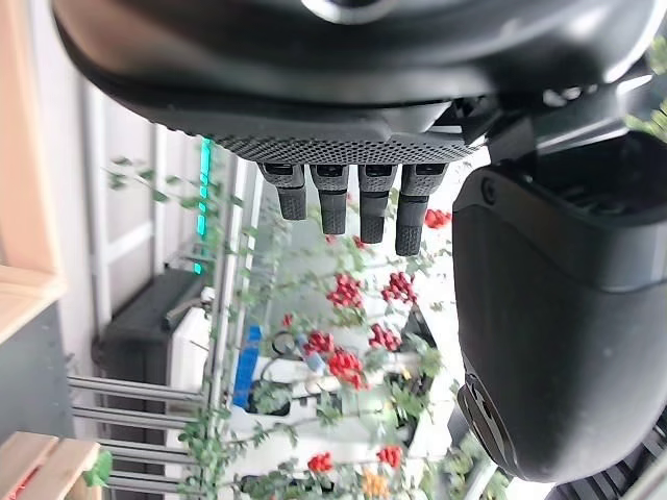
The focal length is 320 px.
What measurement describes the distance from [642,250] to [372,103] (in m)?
0.05

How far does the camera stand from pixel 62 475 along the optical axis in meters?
0.52

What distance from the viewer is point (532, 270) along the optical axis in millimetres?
64

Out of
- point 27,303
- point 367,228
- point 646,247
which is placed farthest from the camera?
point 27,303

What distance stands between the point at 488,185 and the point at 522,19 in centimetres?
2.9

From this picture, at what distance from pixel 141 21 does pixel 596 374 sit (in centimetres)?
10.3

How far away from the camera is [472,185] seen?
75 millimetres

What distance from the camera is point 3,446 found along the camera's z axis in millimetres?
531

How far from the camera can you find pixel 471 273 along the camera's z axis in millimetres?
83

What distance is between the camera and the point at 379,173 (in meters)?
0.14

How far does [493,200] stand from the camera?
0.07 meters

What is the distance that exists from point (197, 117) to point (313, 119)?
0.02 m

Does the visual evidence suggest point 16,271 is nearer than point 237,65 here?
No

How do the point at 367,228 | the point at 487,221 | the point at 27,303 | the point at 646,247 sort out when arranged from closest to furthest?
1. the point at 646,247
2. the point at 487,221
3. the point at 367,228
4. the point at 27,303

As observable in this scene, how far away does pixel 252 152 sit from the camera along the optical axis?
0.09 metres

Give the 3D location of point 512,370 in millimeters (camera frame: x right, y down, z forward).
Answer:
(40, 27, 78)

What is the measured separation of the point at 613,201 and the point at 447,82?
35 millimetres

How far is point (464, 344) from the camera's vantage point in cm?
9.7

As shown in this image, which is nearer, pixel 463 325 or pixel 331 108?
pixel 331 108

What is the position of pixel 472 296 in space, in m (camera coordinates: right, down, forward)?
(0.033, 0.009, 0.085)

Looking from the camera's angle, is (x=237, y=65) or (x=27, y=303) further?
(x=27, y=303)

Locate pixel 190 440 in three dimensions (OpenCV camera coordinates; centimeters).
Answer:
(-50.1, 56.6, 101.0)
